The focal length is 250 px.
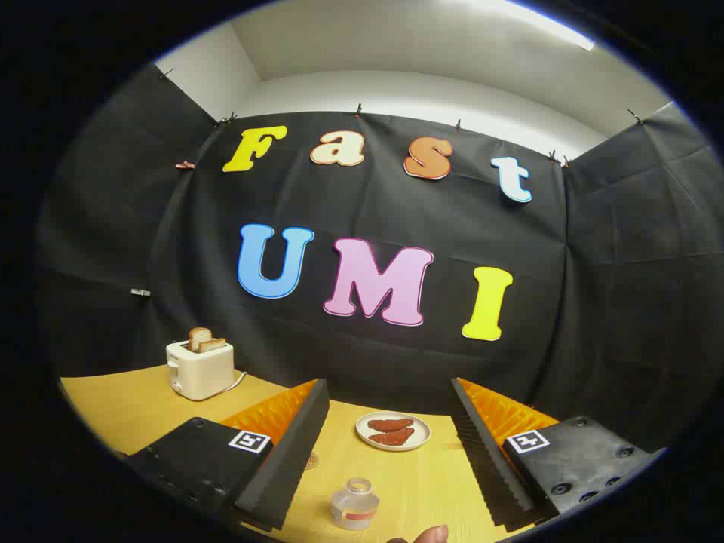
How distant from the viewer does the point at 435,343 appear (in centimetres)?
76.1

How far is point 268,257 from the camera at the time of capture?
0.892 m

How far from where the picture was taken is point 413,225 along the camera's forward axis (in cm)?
83.9

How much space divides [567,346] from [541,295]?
248mm

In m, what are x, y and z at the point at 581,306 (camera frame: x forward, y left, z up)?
(0.604, -0.759, -0.134)

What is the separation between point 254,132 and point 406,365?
4.759ft

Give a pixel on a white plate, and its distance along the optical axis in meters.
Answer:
(393, 431), 0.479 meters

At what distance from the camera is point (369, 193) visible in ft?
2.889

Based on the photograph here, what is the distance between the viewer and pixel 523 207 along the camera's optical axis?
0.793 metres

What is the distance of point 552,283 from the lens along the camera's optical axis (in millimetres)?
730

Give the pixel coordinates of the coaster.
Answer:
(311, 460)

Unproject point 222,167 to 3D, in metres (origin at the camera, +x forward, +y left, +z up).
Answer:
(1.020, 0.741, 0.617)

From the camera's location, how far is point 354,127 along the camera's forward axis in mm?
954

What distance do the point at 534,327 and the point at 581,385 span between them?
1.058ft

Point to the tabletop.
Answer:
(131, 407)

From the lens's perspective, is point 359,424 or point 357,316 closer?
point 359,424

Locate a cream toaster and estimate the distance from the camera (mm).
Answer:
(200, 369), 504 mm

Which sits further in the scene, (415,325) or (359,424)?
(415,325)

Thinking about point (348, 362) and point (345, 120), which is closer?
point (348, 362)

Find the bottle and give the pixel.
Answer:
(355, 505)

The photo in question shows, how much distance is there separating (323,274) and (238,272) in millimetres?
360

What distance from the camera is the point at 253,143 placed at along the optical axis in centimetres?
101.7
